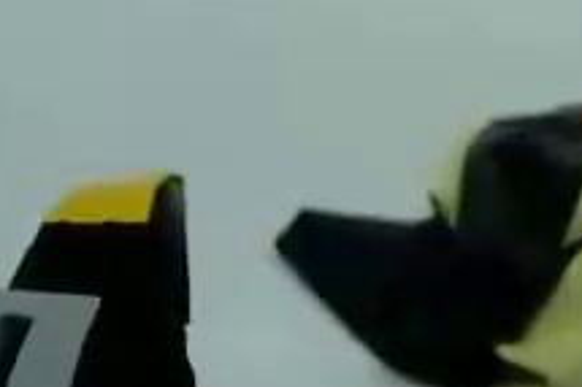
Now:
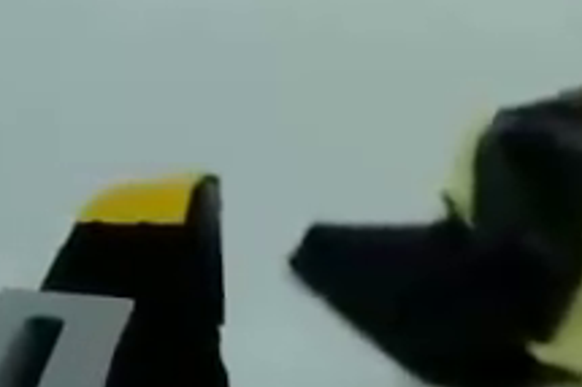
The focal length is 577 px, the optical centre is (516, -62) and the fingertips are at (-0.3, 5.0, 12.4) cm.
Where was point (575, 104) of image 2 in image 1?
[568, 120]
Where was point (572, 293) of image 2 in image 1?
[545, 300]
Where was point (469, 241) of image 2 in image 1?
[453, 240]
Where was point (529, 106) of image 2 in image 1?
[522, 119]
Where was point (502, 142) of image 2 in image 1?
[492, 150]
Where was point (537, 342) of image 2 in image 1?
[506, 344]
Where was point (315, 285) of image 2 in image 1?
[299, 270]
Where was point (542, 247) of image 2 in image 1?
[521, 253]
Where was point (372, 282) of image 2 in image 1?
[354, 273]
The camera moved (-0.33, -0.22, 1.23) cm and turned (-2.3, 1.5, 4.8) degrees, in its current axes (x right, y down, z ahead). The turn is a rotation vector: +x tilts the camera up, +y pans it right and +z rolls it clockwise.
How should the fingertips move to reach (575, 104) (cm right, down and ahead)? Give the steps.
Match in image 1: (568, 120)
Lens distortion: too large to triangulate
Depth by eye ≈ 29.0 cm
Right of the camera ≈ 3.1 cm
Down from the camera ≈ 8.6 cm
Offset = (right, down, depth) - fingertips = (3.1, 8.6, 29.0) - (-0.3, 5.0, 12.4) = (3.4, 3.6, 16.6) cm
Between the fingers? no
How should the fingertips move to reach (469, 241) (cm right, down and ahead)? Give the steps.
Match in image 1: (453, 240)
Lens distortion: too large to triangulate
Depth by eye ≈ 21.4 cm
Right of the camera ≈ -1.9 cm
Down from the camera ≈ 12.5 cm
Offset = (right, down, depth) - fingertips = (-1.9, 12.5, 21.4) - (-0.3, 5.0, 12.4) = (-1.6, 7.5, 9.0) cm
Between the fingers? no
